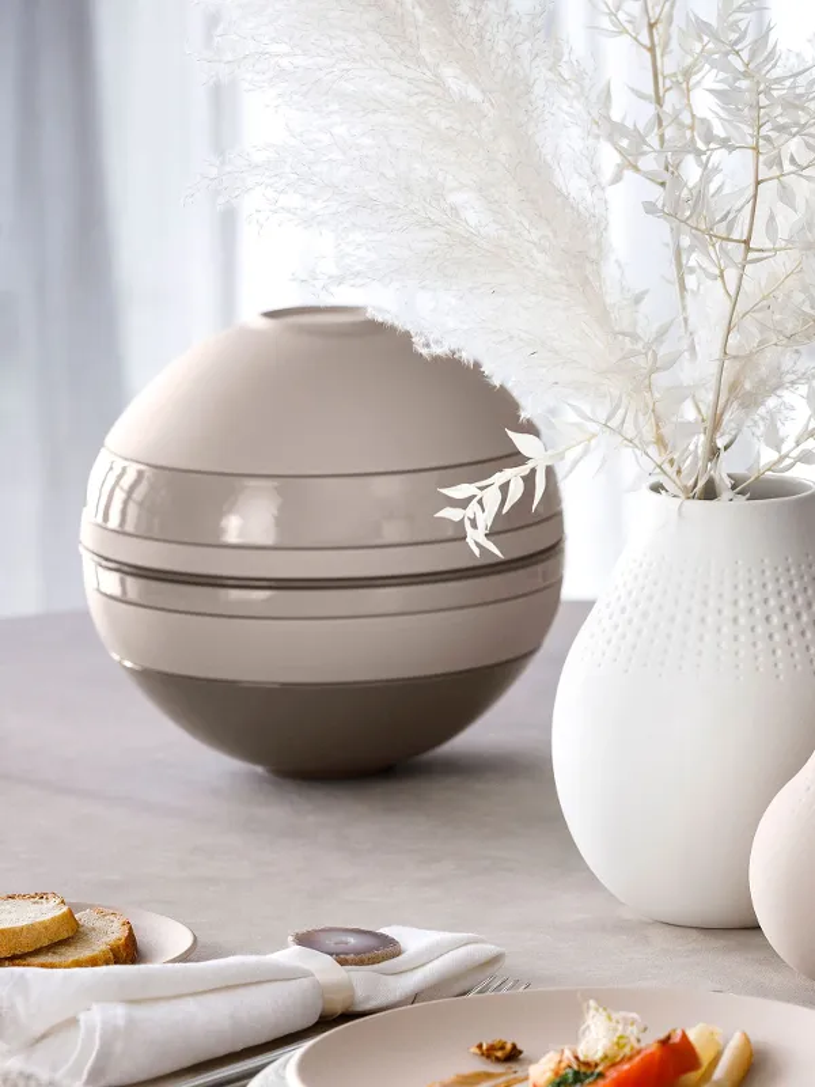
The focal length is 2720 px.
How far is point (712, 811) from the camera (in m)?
1.130
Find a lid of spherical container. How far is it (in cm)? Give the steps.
Location: (306, 458)
Edge pixels: (94, 470), (514, 446)
Size in the image = sqrt((514 - 94)^2 + (470 - 446)^2) = 421 px
Actual size: about 20.2 cm
Depth = focal length * actual size / size in the image = 2720 * 20.2 / 421 = 130.5 cm
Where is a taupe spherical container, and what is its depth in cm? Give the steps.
Location: (314, 545)
Edge pixels: (151, 386), (481, 712)
Size in the image = sqrt((481 - 151)^2 + (712 - 386)^2) = 464 px
Actual size: about 22.3 cm
Depth = focal length * actual size / size in the image = 2720 * 22.3 / 464 = 130.7 cm
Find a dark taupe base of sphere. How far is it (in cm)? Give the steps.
Location: (329, 718)
Edge pixels: (155, 704), (516, 677)
Size in the image = sqrt((516 - 155)^2 + (704 - 677)^2) = 362 px
Actual size: about 17.7 cm
Depth = focal length * actual size / size in the image = 2720 * 17.7 / 362 = 133.0 cm
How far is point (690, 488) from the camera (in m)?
1.158
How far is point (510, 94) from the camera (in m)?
1.118
